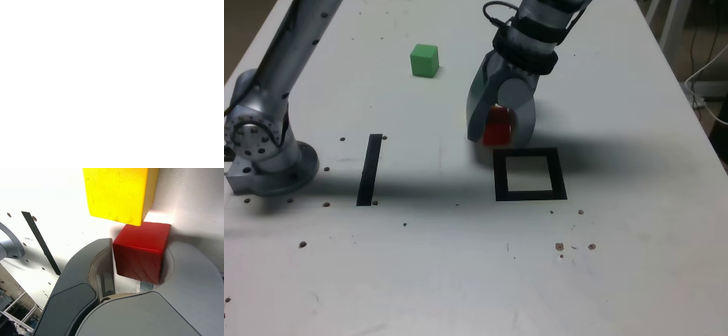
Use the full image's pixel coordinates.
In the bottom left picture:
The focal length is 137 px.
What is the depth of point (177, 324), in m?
0.050
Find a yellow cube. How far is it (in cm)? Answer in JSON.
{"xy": [119, 194], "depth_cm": 8.2}
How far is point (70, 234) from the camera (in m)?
0.193
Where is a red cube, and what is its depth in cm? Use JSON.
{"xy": [142, 252], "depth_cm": 10.0}
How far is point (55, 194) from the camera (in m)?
0.159
